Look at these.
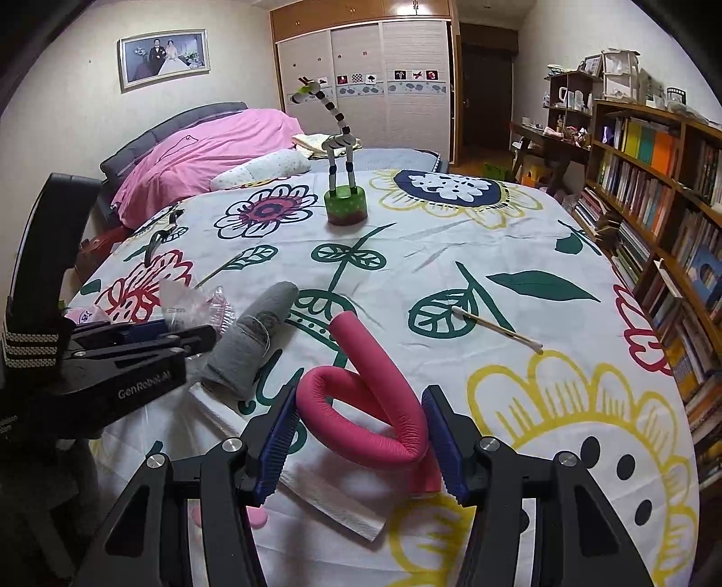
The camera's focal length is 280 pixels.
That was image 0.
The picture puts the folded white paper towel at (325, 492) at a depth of 0.110 metres.
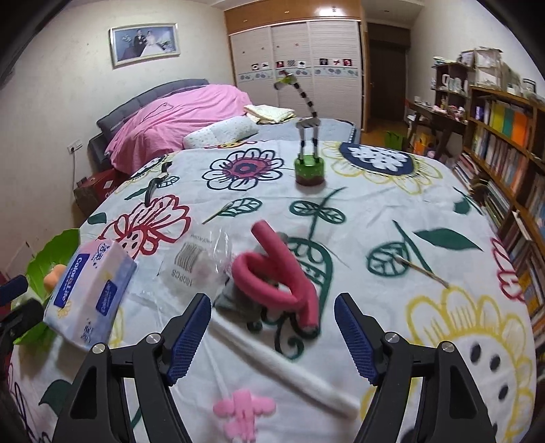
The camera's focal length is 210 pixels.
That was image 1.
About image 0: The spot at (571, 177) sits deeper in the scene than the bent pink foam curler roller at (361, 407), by 1.186 metres.
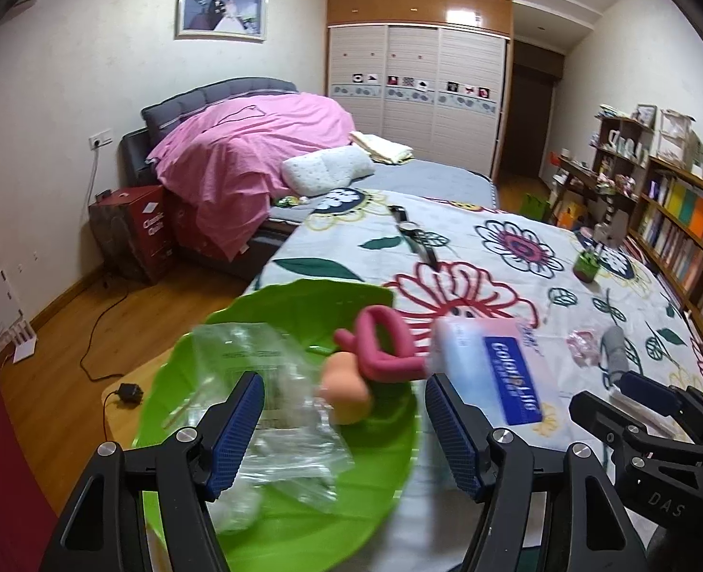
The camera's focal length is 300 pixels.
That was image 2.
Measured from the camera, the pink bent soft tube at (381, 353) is 0.201 metres away.
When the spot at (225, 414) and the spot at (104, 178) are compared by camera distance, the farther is the spot at (104, 178).
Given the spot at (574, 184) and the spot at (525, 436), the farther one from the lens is the spot at (574, 184).
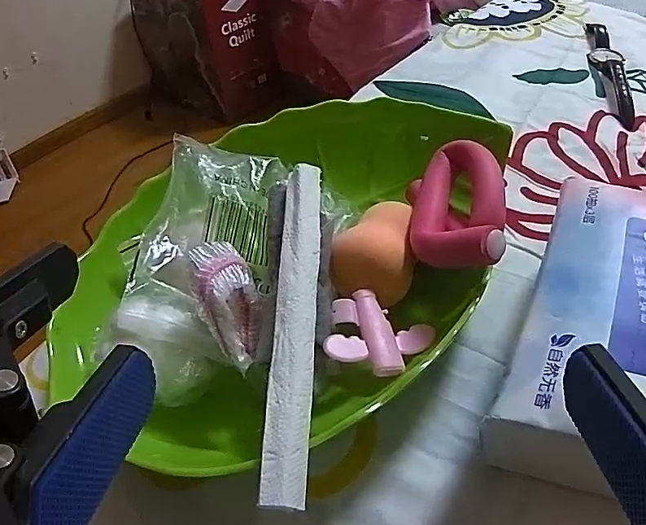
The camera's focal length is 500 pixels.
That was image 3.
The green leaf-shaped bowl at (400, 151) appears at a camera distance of 0.277 metres.
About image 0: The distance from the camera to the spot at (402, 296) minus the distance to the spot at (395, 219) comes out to -0.084 metres.
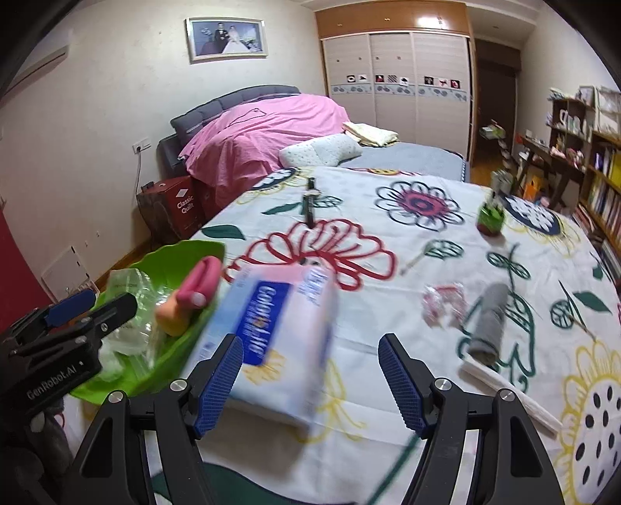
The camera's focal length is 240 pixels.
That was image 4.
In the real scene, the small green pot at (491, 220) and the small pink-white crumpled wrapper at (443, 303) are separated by 0.177 metres, point to point.
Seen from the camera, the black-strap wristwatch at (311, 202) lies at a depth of 0.370 metres.
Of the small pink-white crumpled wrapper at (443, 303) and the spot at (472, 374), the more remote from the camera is the small pink-white crumpled wrapper at (443, 303).
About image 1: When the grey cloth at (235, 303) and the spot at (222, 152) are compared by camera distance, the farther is the spot at (222, 152).
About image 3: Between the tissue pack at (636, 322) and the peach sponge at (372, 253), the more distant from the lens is the peach sponge.
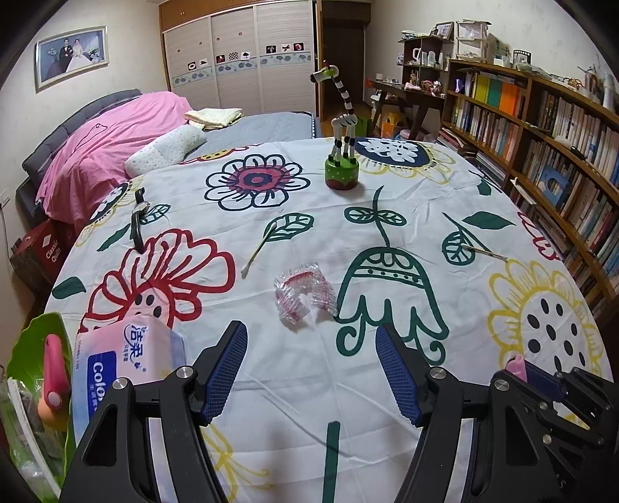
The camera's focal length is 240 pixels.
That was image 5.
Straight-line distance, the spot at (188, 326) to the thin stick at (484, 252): 0.312 metres.
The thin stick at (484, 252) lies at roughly 0.222 metres from the camera.
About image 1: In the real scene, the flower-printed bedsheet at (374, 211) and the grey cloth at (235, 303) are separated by 0.196 metres, point to point.
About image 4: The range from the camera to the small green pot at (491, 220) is 0.265 metres.
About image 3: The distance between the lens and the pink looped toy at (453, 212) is 0.222 metres.
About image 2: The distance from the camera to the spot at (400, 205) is 0.505 metres.
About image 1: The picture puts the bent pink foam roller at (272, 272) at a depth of 0.155 metres.
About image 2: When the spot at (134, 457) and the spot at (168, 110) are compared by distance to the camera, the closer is the spot at (134, 457).
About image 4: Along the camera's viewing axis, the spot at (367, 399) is 0.161 metres out.
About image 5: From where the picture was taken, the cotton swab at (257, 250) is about 0.227 metres away.
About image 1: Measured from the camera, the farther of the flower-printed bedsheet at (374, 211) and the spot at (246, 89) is the spot at (246, 89).
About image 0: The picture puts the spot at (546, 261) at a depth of 0.226 metres.
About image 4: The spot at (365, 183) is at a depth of 0.422 metres.
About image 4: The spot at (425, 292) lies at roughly 0.225 metres from the camera.
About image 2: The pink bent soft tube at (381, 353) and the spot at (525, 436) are 0.114 metres apart.
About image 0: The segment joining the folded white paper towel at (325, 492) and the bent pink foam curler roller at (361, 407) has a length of 0.046 metres.
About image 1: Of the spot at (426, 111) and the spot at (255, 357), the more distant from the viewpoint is the spot at (426, 111).
